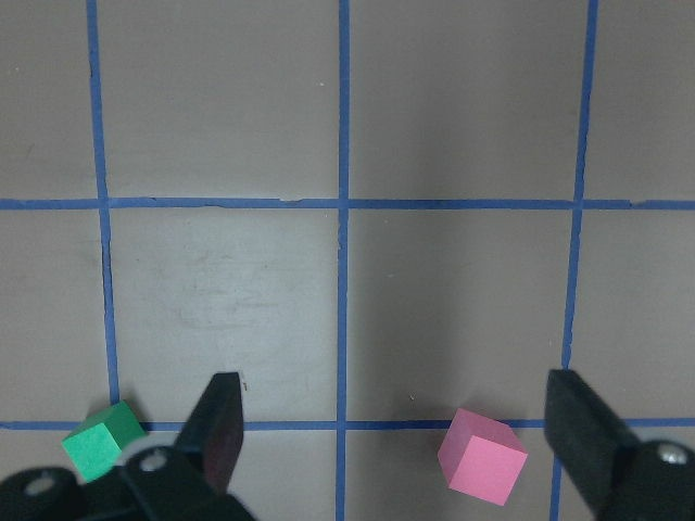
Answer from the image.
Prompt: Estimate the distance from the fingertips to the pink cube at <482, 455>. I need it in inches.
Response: 14.8 in.

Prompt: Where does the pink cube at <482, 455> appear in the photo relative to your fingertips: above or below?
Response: Below.

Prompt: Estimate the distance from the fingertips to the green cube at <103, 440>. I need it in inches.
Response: 17.2 in.

